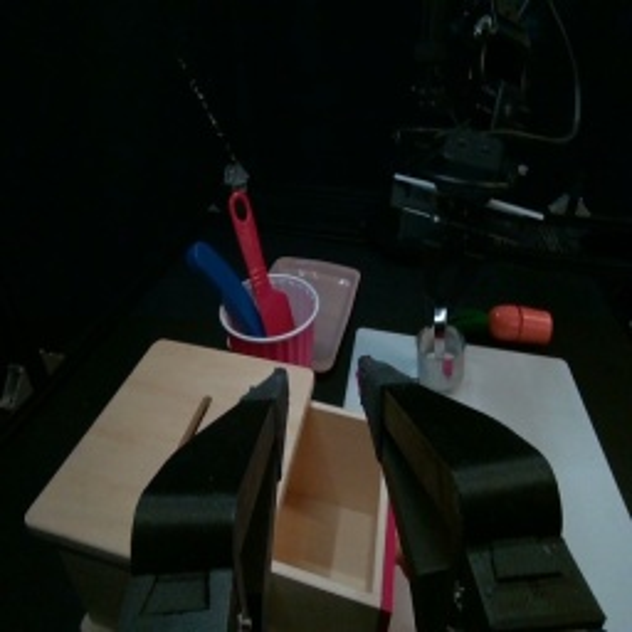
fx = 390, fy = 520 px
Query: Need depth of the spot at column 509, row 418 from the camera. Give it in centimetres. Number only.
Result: 43.9
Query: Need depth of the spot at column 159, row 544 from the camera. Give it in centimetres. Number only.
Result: 6.3
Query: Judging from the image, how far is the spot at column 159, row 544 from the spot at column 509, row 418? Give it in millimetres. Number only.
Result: 454
